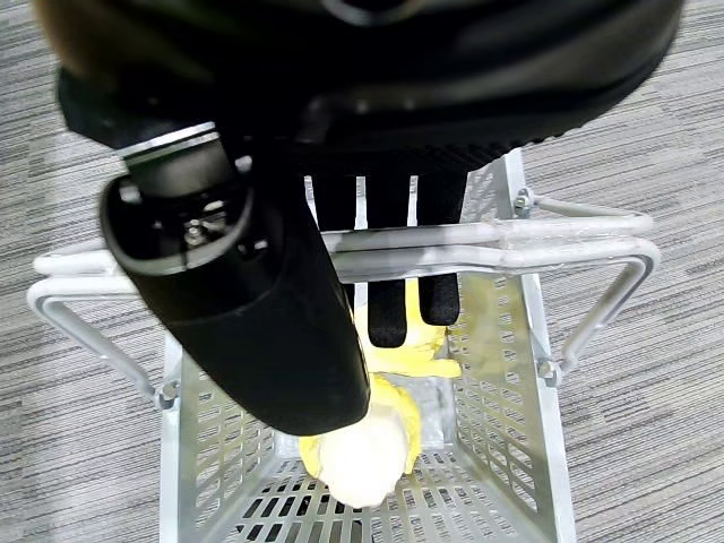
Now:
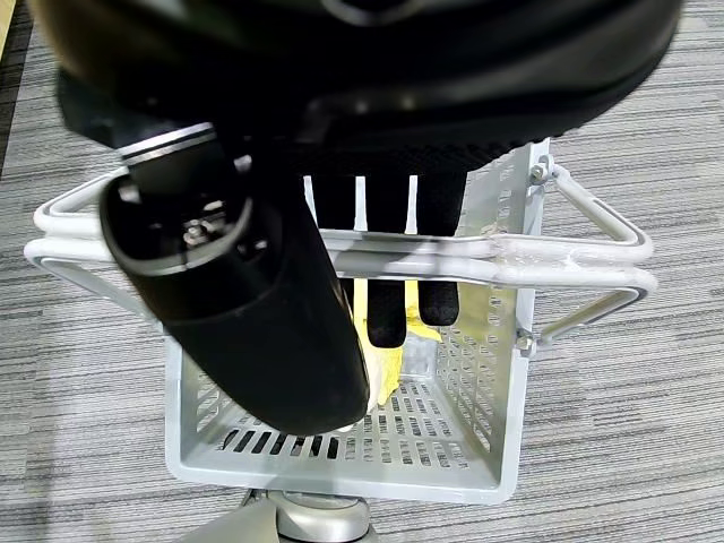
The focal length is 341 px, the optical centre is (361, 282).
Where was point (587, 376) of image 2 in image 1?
[589, 373]
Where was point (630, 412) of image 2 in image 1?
[637, 402]
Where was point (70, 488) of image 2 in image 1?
out of view
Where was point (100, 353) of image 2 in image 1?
[89, 437]
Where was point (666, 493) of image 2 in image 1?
[688, 477]
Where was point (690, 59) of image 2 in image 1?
hidden
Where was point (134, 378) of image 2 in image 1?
[129, 458]
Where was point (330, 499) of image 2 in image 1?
out of view
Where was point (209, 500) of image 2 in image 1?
out of view
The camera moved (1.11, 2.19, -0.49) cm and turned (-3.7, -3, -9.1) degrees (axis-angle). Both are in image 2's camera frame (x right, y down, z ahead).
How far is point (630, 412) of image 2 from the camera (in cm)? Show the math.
Match in image 1: (637, 402)
Lens distortion: small
Without the rotation = (637, 402) rotated by (3.7, 3, 9.1) degrees = (639, 426)
Disparity in y = 426 - 412 = 14 px
Pixels from centre = 426 - 282 = 144 px
Depth = (focal length * move down - pixels from centre * move ahead) / disparity = (341 * 2.19 - 144 * (-0.49)) / 14 = (746.79 - (-70.56)) / 14 = 817.35 / 14 = 58.4 cm
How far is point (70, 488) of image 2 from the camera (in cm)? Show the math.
Match in image 1: out of view, so can't triangulate
Estimated depth: about 57.5 cm
